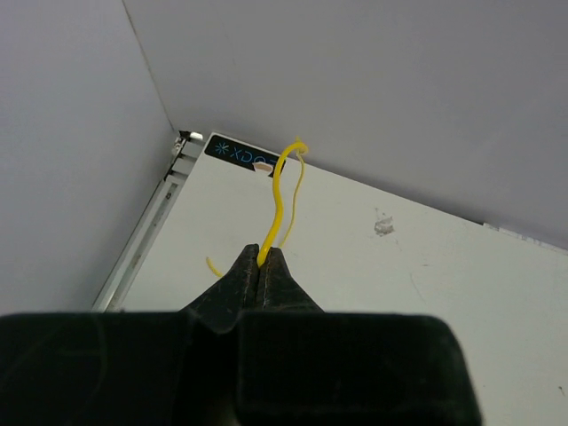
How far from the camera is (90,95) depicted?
32.8cm

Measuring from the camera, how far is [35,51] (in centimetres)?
25.8

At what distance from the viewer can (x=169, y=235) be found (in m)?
0.440

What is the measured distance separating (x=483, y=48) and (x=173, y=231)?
0.371 meters

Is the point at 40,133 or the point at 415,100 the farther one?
the point at 415,100

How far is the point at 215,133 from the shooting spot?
0.501 metres

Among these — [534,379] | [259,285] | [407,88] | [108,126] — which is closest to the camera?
[259,285]

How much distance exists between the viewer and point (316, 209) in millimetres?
463

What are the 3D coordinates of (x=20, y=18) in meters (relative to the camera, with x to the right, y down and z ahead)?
(-0.178, -0.138, 0.240)

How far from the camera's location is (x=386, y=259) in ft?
1.449

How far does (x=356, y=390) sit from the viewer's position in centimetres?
3.1

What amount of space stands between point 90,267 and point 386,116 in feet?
1.256

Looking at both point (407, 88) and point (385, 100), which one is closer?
point (407, 88)

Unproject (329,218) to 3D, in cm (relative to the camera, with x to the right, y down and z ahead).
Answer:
(6.9, 0.3, 45.9)

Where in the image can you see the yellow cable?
(277,196)

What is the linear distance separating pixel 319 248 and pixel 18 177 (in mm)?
318

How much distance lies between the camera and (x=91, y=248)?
0.408m
